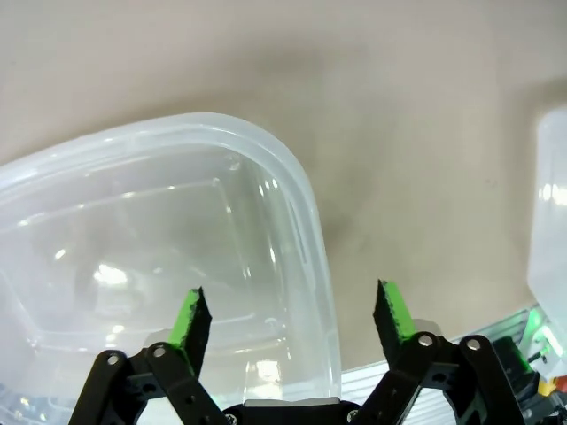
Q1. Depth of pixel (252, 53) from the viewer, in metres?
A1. 0.164 metres

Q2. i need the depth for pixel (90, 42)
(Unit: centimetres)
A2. 15.1 centimetres

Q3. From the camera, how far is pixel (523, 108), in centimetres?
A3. 17.9 centimetres

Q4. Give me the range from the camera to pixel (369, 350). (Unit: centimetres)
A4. 26.4 centimetres

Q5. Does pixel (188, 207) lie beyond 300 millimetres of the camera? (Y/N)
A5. N

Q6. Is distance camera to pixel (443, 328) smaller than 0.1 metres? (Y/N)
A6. N

